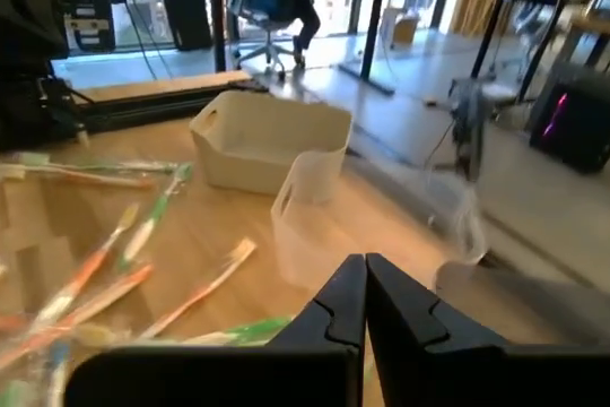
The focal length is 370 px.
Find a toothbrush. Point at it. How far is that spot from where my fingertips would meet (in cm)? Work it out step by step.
Where the fingertips would meet: pixel (370, 264), depth ≈ 10.9 cm
Toothbrush: pixel (243, 250), depth ≈ 39.3 cm
Forward = object depth − fingertip depth = 39.3 − 10.9 = 28.4 cm
Right of the fingertips ≈ -10.9 cm
Down from the fingertips ≈ 3.3 cm
Straight-line distance = √(forward² + right² + down²) = √(28.4² + (-10.9)² + 3.3²) = 30.6 cm
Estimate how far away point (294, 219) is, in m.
0.45
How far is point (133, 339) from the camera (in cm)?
30.2
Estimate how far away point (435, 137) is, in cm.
261.5
